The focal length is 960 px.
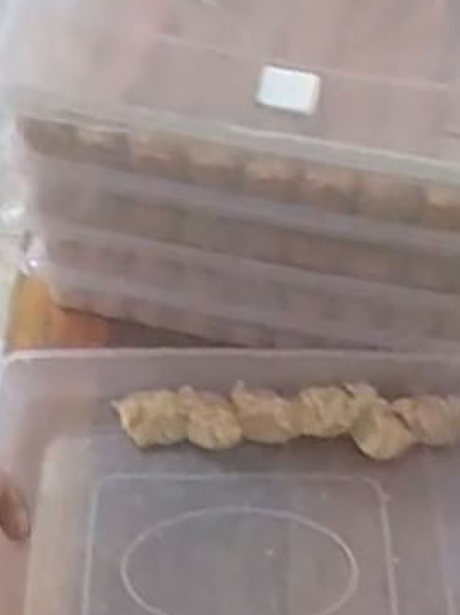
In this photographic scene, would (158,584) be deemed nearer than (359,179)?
No

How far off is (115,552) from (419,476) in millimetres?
231

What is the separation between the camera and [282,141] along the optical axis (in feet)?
1.822

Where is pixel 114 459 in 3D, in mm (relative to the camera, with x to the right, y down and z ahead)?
(-87, 114, 722)

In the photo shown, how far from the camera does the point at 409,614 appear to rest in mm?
668

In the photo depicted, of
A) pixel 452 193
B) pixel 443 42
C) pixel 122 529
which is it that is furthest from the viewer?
pixel 122 529

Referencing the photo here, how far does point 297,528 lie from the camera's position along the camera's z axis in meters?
0.695

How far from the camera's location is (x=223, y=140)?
575 millimetres

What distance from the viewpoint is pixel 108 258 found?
0.704m

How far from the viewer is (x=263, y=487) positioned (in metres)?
0.711

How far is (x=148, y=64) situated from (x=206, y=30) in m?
0.045

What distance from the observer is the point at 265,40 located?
0.622m

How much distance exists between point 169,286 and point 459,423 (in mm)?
237

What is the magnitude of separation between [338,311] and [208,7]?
23.1 cm

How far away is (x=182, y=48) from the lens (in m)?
0.618

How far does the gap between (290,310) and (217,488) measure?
143mm

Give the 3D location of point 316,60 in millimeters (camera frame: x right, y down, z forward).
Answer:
(55, -157, 617)

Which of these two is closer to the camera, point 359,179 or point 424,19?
point 359,179

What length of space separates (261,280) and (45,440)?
20.6 centimetres

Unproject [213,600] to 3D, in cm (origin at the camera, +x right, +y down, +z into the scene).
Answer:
(-1.1, 20.4, 67.1)

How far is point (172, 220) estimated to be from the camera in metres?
0.636

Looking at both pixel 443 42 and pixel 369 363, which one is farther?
pixel 369 363

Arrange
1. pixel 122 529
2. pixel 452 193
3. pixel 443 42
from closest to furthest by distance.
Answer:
pixel 452 193
pixel 443 42
pixel 122 529
